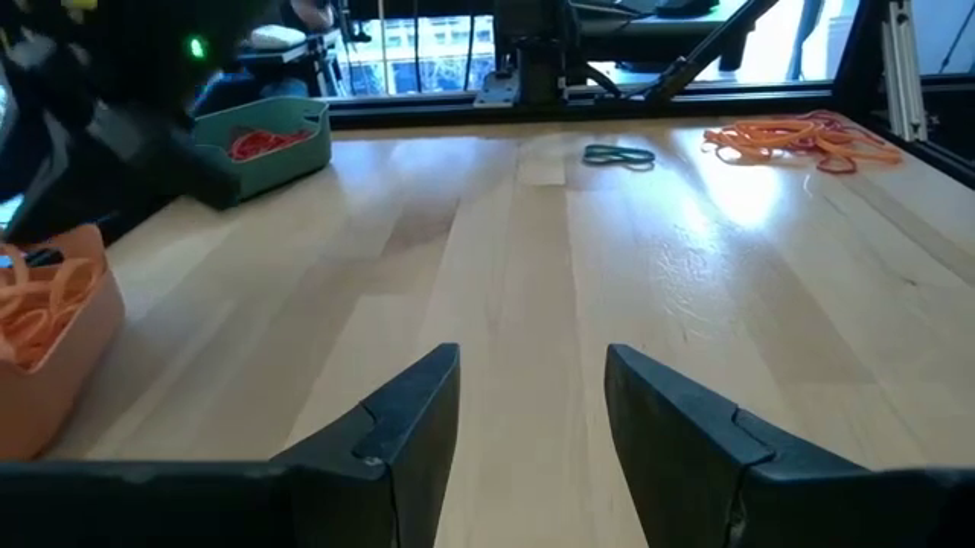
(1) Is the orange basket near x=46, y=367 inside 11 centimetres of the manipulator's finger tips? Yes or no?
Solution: no
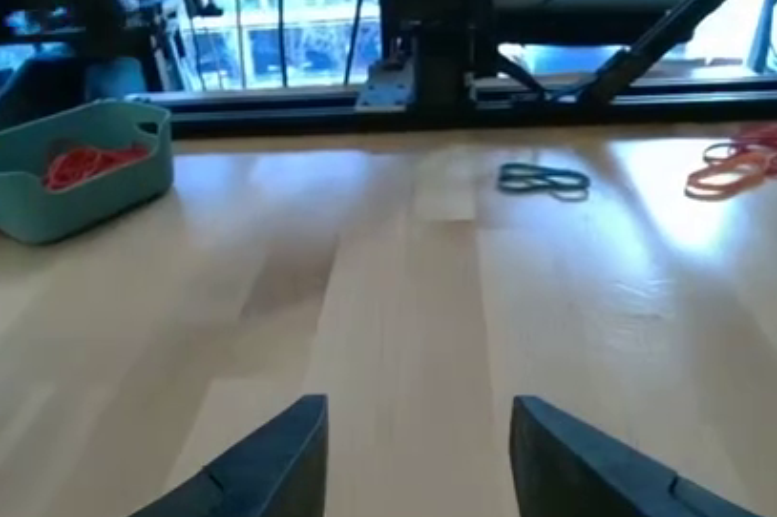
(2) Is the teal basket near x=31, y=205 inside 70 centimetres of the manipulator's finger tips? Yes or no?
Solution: yes
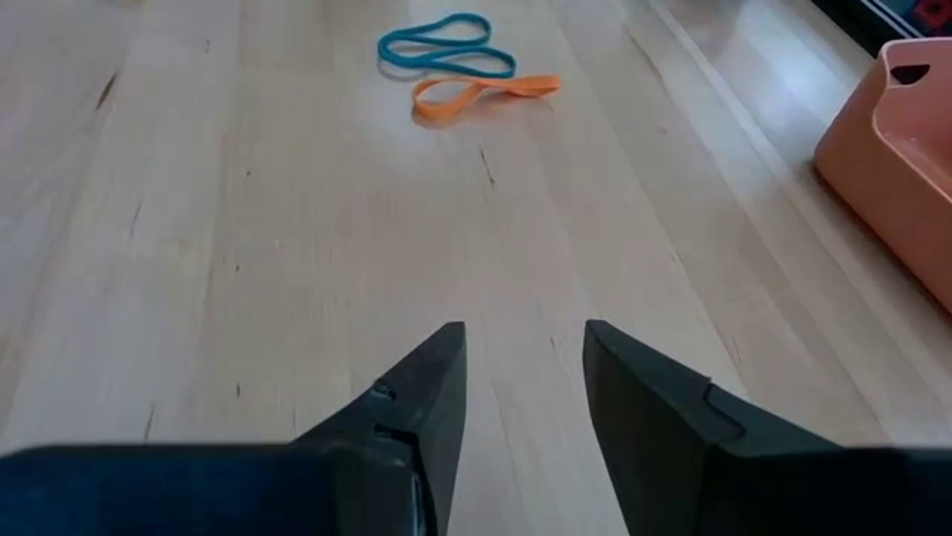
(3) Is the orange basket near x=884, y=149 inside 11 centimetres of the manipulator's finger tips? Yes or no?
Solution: no
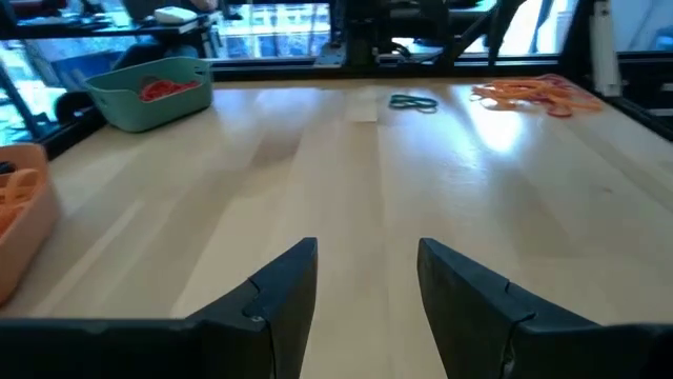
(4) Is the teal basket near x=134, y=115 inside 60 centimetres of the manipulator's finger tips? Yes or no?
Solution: yes
